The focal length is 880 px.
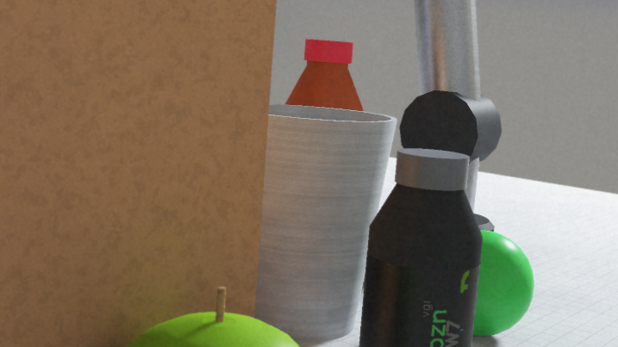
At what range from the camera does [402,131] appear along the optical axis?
603mm

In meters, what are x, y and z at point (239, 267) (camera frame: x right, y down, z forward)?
(-0.025, 0.034, 0.315)

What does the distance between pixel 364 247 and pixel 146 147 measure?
0.645ft

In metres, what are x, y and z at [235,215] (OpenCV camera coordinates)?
(-0.026, 0.015, 0.309)

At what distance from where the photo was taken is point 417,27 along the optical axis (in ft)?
1.995

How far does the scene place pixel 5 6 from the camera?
233mm

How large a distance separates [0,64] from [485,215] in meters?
0.657

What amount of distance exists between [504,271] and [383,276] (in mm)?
117

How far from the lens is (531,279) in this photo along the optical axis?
1.508 feet

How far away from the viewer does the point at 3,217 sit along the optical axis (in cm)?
24.2

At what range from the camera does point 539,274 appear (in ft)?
2.042

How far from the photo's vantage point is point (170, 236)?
28.8 centimetres

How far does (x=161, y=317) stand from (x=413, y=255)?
0.107 meters

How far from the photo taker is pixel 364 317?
36.8 centimetres

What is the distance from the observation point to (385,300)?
355 millimetres

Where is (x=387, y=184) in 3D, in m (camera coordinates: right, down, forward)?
(0.088, 0.013, 0.984)
